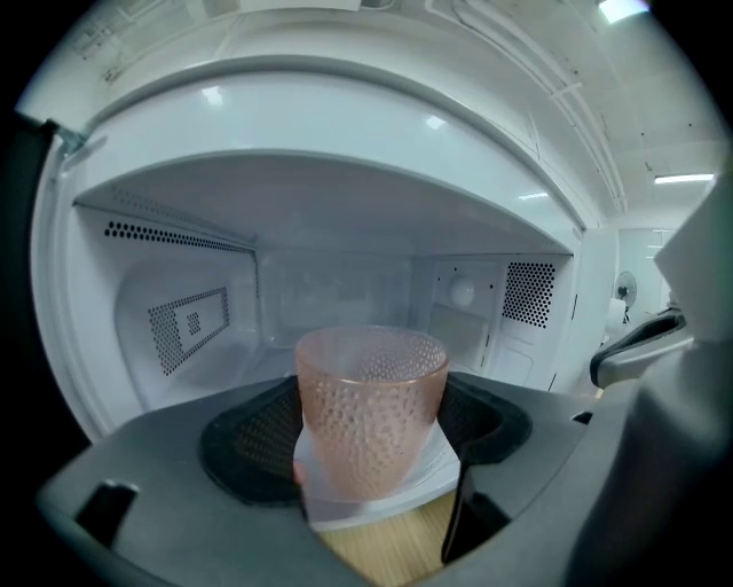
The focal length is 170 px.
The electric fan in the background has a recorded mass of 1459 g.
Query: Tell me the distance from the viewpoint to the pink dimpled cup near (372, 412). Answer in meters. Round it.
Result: 0.05
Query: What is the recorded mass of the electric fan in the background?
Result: The recorded mass of the electric fan is 1459 g.
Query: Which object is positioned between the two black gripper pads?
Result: The pink cup.
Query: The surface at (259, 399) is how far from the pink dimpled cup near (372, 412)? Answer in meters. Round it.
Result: 0.04
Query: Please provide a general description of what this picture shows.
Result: A gripper holds a translucent pink cup with a dimpled surface at the opening of a white microwave oven.
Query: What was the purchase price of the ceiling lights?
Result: The image cannot show this.
